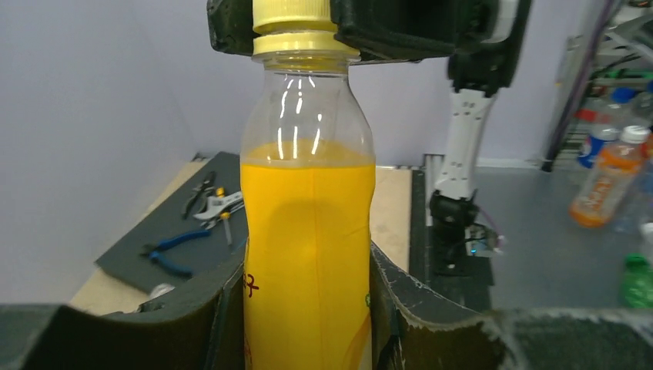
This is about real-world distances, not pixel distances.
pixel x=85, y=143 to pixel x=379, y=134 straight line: 709 mm
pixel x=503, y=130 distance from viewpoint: 846 mm
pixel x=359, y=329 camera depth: 33 mm
